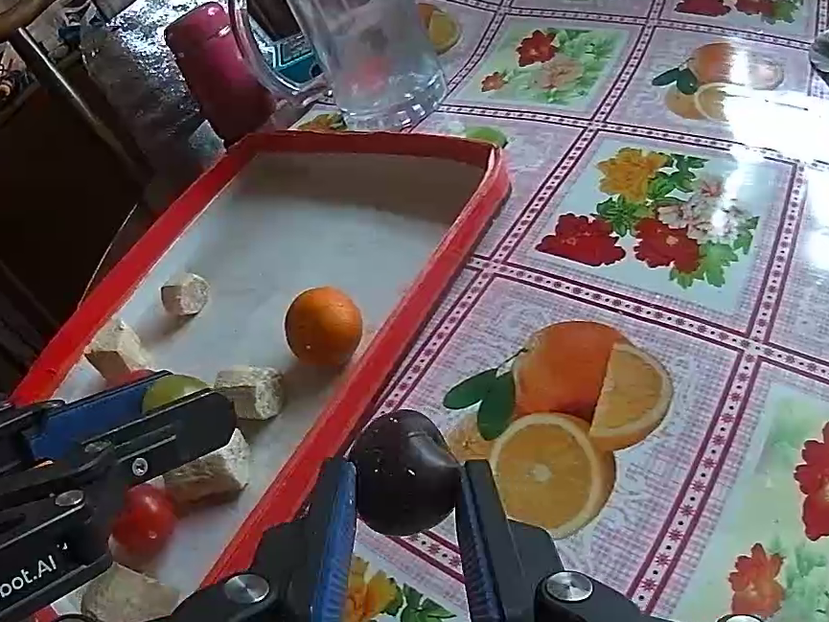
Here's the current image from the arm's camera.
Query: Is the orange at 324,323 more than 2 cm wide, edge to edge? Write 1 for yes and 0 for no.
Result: 1
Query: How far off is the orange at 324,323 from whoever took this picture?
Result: That's 24.3 cm.
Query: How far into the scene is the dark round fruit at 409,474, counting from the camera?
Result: 12.3 cm from the camera.
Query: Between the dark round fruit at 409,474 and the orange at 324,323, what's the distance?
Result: 12.8 cm or so.
